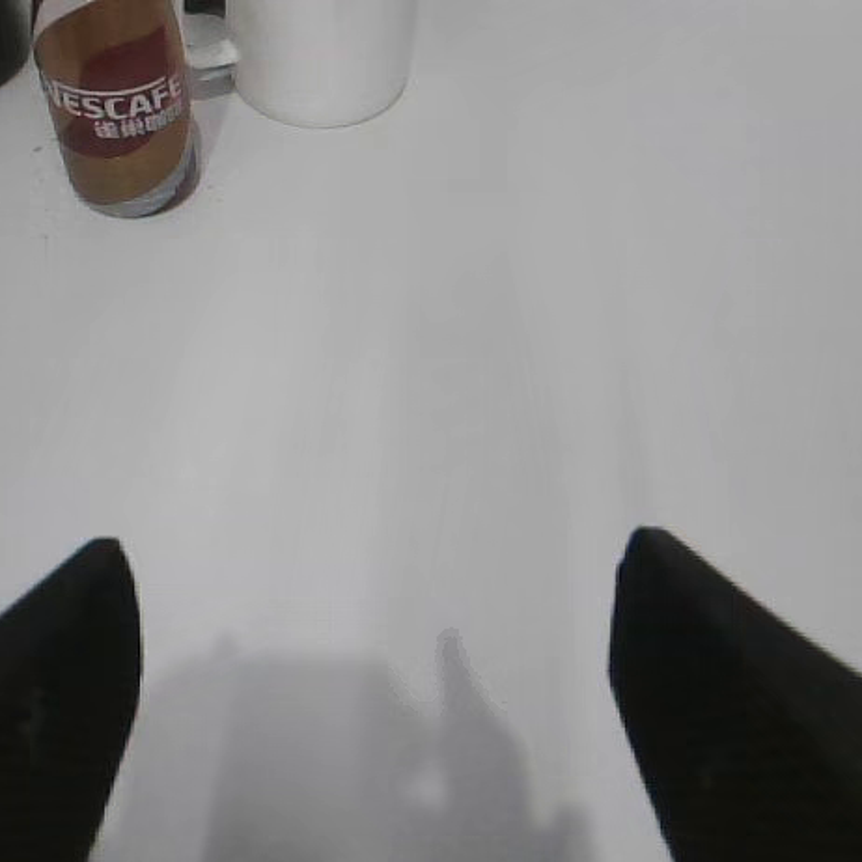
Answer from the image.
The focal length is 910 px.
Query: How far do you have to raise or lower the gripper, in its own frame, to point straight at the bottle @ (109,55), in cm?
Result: up 5.4 centimeters
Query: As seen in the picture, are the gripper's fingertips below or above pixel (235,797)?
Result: above
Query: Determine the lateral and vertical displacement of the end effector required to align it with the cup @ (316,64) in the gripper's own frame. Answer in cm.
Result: left 2.3 centimeters, then up 4.6 centimeters
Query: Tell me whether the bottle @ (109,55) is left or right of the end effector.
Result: left
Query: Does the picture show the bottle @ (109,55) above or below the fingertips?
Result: above
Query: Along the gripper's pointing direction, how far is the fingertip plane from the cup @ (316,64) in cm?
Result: 32.5 centimeters
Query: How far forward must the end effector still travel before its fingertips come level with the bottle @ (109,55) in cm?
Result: 25.7 centimeters
